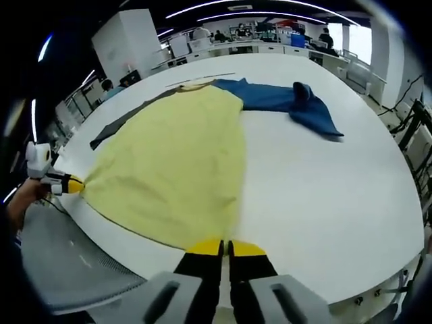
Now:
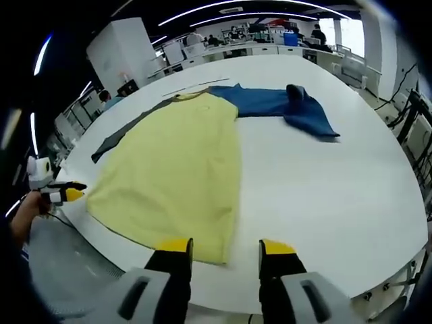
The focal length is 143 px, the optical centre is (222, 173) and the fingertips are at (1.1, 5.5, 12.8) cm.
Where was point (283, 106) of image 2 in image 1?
[289, 103]
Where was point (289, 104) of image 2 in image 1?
[294, 102]
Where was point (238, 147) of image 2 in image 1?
[242, 139]
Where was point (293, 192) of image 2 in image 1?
[296, 187]
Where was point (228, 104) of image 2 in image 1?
[233, 97]
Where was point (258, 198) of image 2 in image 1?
[261, 191]
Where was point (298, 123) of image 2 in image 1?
[302, 120]
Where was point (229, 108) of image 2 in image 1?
[234, 101]
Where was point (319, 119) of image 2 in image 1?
[324, 119]
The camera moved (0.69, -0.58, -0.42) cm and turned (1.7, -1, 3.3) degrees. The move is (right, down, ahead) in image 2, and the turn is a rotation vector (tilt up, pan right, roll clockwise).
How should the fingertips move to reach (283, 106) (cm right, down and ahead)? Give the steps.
Same point in image 1: (289, 103)
Lens distortion: too large to triangulate
Depth by eye ≈ 24.4 cm
Right of the camera ≈ 12.2 cm
Down from the camera ≈ -13.4 cm
Offset = (right, down, depth) - fingertips = (12.2, -13.4, 24.4) - (1.1, 5.5, 12.8) = (11.1, -18.9, 11.6) cm
Between the fingers? no
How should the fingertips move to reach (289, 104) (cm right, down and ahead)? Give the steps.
Same point in image 1: (294, 102)
Lens distortion: too large to triangulate
Depth by eye ≈ 23.3 cm
Right of the camera ≈ 12.9 cm
Down from the camera ≈ -13.3 cm
Offset = (right, down, depth) - fingertips = (12.9, -13.3, 23.3) - (1.1, 5.5, 12.8) = (11.8, -18.8, 10.5) cm
Between the fingers? no
